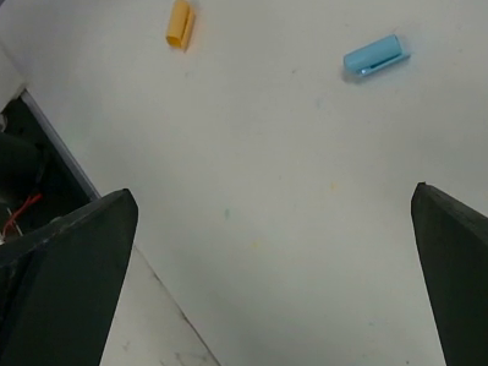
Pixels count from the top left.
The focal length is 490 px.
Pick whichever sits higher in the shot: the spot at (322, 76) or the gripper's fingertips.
The spot at (322, 76)
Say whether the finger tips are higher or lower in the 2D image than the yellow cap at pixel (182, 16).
Lower
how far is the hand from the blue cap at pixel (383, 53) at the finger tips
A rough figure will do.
Around 8 inches
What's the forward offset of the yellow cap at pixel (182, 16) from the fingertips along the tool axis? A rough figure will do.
Around 11 inches
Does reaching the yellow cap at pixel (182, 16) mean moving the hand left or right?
Left
